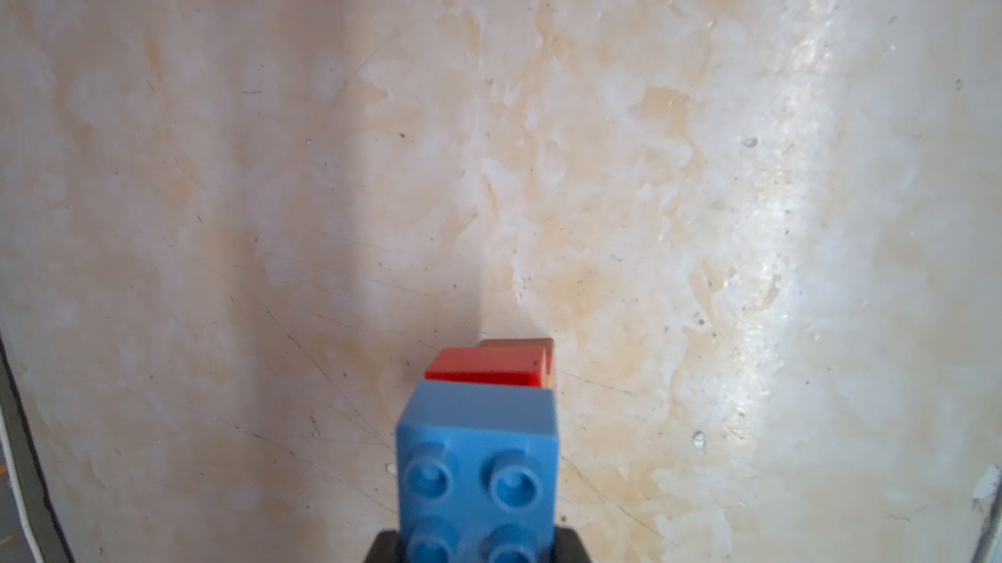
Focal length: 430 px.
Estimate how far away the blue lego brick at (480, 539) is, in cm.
8.1
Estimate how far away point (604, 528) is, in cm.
20.1
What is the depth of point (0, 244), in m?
0.237
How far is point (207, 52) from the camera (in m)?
0.189
